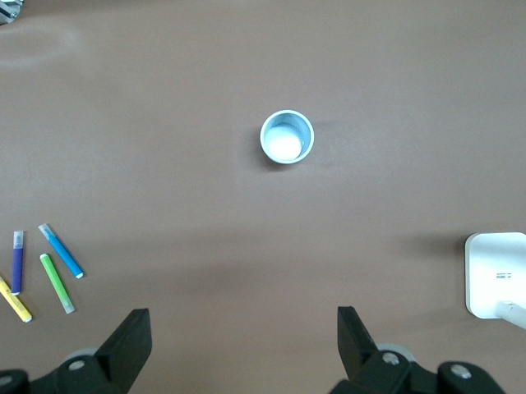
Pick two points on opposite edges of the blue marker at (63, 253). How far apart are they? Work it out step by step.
Actual size: about 13.4 cm
Edge pixels: (42, 225), (81, 277)
Apparent size = sqrt((81 - 42)^2 + (277 - 225)^2) = 65 px
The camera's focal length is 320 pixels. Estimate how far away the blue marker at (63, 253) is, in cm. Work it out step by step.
Depth = focal length * actual size / apparent size = 320 * 13.4 / 65 = 66.0 cm
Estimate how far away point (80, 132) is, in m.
0.639
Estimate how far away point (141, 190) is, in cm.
64.1
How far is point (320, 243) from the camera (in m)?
0.636
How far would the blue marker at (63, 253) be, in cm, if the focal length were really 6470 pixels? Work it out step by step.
Depth = focal length * actual size / apparent size = 6470 * 13.4 / 65 = 1333.8 cm
